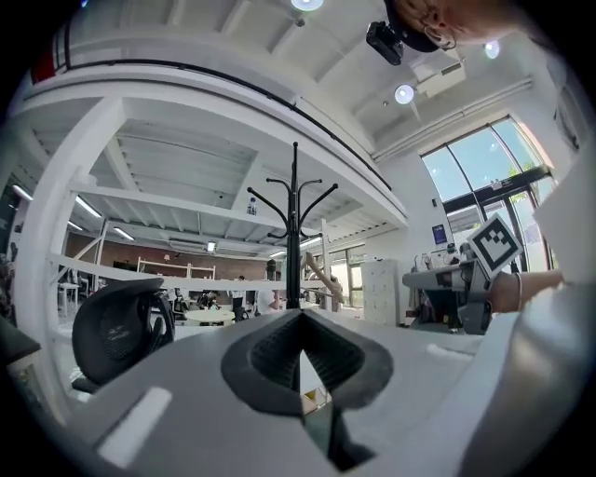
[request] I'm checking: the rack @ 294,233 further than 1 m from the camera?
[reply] Nope
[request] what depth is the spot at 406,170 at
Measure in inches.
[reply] About 130.1 in from the camera.
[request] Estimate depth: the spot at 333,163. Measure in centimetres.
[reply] That's 152.8 cm.
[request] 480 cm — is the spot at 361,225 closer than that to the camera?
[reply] Yep
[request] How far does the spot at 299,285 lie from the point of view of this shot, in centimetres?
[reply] Its depth is about 48.7 cm.
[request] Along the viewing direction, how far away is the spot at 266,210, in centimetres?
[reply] The depth is 271.7 cm.
